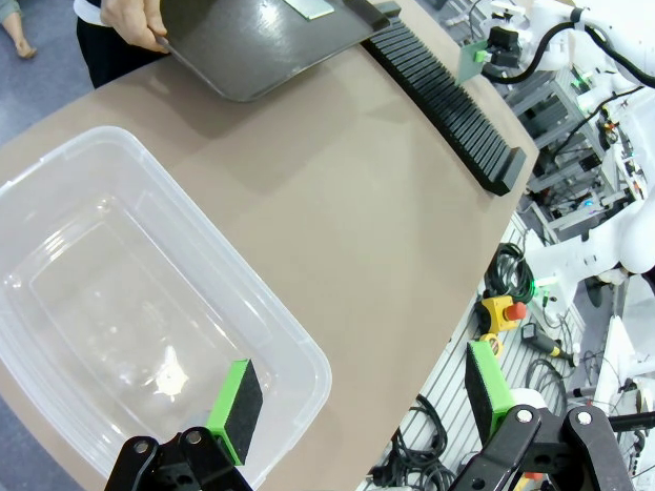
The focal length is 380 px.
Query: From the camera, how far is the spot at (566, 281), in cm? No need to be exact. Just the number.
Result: 86
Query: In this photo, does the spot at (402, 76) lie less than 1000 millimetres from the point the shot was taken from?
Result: Yes
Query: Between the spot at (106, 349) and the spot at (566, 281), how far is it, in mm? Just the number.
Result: 995
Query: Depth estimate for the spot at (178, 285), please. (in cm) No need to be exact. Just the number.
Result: 39
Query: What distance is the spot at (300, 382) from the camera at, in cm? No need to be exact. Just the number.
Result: 36
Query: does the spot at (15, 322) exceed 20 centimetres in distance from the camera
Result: Yes
